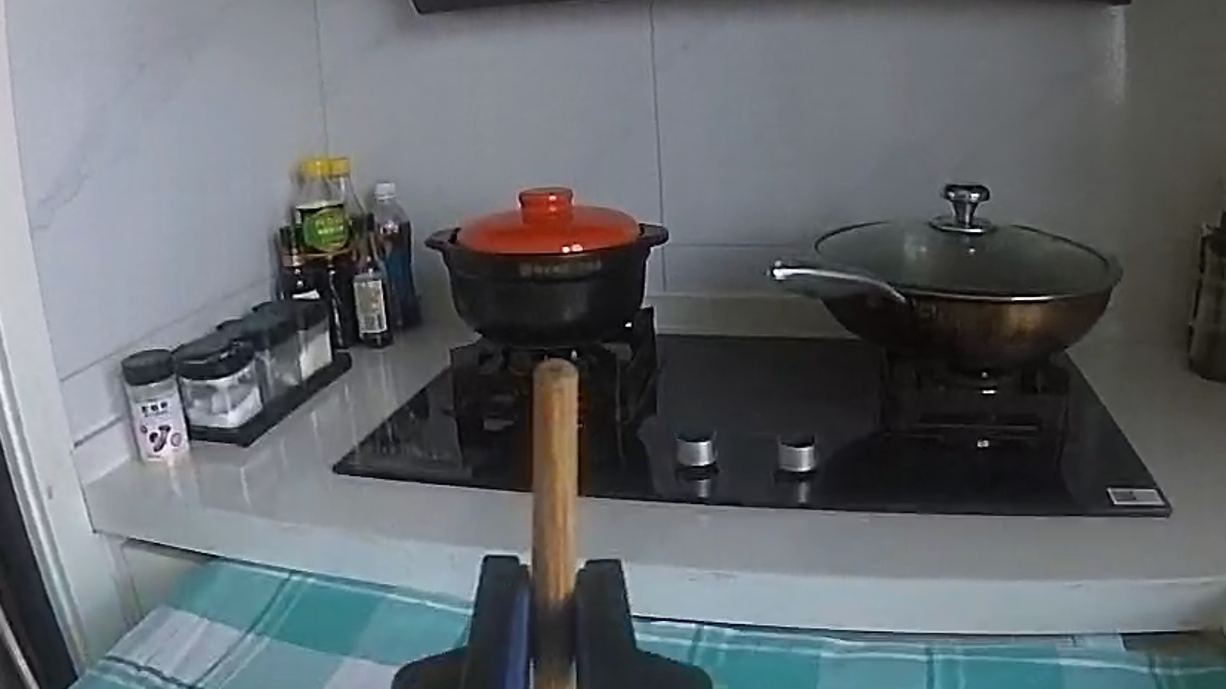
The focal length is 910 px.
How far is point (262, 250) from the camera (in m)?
1.136
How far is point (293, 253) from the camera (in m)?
1.147
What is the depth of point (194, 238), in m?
1.003
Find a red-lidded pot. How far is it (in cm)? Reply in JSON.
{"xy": [549, 274], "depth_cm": 87.6}
